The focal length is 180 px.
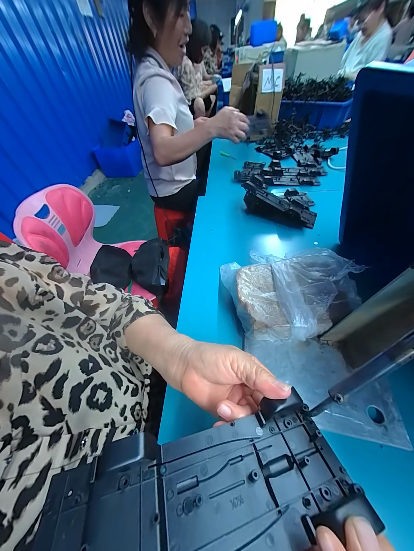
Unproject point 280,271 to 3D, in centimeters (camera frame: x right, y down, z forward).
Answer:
(11.9, -0.5, 30.0)

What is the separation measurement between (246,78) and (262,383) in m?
1.239

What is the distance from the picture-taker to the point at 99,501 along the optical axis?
108 millimetres

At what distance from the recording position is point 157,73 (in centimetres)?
65.4

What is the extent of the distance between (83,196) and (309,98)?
1.180 metres

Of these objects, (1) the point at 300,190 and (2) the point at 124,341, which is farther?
(1) the point at 300,190

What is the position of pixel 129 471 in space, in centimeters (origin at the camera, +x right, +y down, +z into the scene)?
(-5.2, 13.2, 12.0)

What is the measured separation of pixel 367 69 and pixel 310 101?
106.2 centimetres

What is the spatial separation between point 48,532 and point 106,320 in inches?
7.84

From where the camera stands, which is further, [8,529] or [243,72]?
[243,72]

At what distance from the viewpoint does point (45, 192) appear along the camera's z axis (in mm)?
540

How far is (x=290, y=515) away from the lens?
0.377 feet

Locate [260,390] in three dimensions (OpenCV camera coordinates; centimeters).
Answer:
(4.7, 10.1, 15.8)

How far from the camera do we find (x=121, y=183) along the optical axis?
238.7 cm

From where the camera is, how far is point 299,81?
3.374 feet

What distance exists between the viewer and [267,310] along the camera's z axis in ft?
0.895

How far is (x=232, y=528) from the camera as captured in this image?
10.8cm

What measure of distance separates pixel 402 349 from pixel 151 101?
98.1 cm

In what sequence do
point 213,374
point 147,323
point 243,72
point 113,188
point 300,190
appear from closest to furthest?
1. point 213,374
2. point 147,323
3. point 300,190
4. point 243,72
5. point 113,188

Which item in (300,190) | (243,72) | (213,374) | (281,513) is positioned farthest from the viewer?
(243,72)

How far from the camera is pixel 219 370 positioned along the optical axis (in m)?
0.180

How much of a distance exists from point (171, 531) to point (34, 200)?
722 millimetres

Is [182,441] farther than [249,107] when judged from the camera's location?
No
